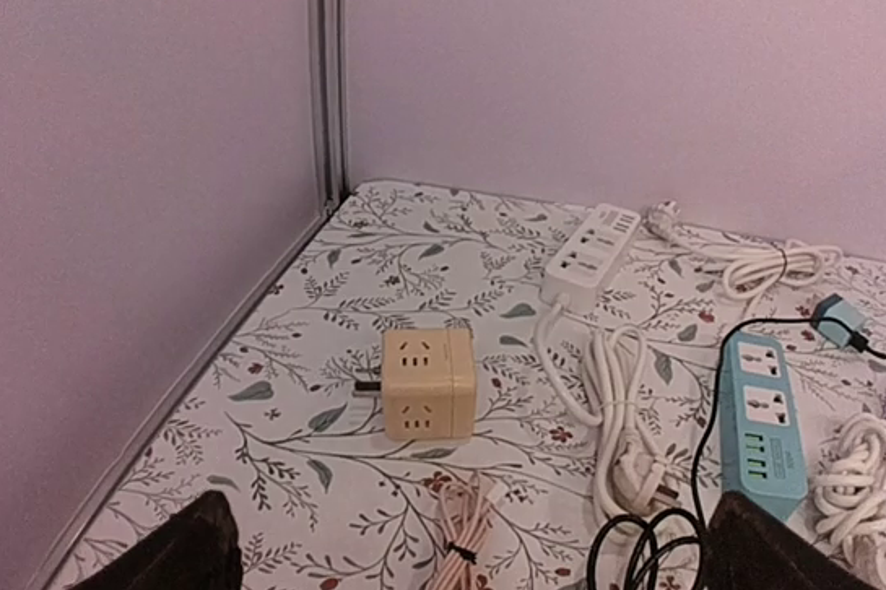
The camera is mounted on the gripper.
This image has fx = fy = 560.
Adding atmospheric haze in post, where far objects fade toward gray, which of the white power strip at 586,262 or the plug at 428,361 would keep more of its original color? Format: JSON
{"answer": "the plug"}
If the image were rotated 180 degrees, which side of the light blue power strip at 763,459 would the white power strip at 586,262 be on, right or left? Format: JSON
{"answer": "right"}
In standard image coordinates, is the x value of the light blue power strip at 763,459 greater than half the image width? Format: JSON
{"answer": "yes"}
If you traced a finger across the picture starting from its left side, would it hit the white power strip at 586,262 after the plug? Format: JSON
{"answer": "yes"}
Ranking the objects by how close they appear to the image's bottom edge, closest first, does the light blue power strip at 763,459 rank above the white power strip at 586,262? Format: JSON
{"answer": "yes"}
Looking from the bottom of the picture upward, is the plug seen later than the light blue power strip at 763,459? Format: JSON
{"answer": "yes"}
